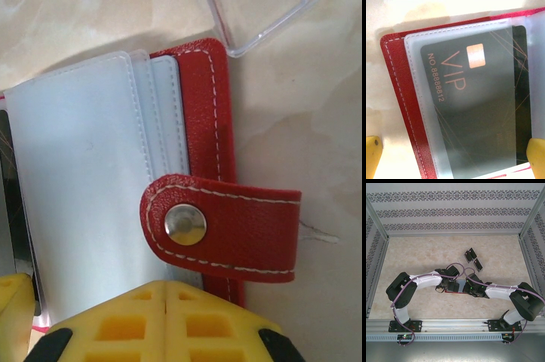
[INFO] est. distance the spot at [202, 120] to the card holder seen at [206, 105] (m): 0.004
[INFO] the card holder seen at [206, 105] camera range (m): 0.079
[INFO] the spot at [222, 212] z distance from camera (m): 0.067
